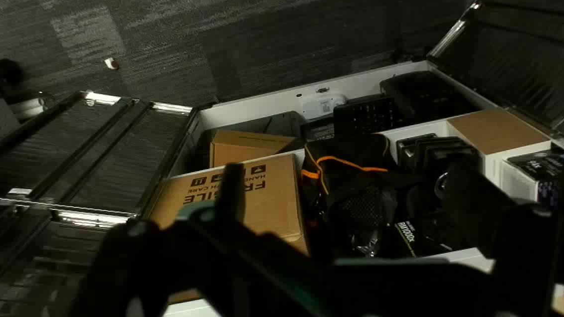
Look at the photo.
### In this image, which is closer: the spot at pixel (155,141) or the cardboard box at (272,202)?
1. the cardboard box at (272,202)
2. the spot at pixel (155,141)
1

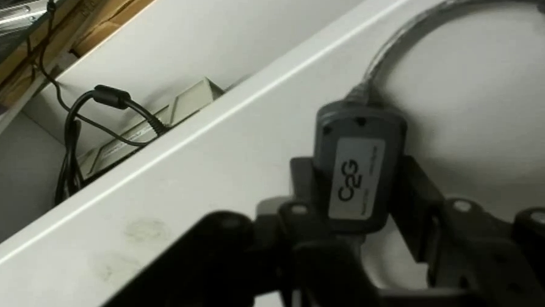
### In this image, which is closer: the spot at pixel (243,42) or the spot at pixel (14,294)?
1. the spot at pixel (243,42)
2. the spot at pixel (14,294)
2

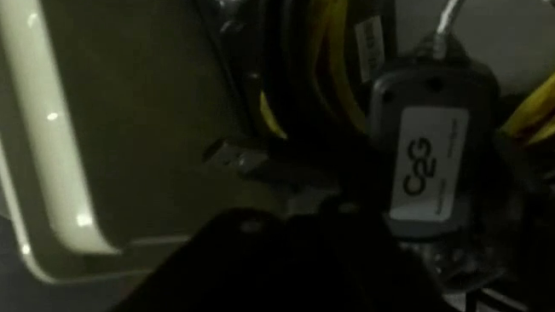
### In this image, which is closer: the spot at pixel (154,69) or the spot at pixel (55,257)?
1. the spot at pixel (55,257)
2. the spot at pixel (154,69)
1

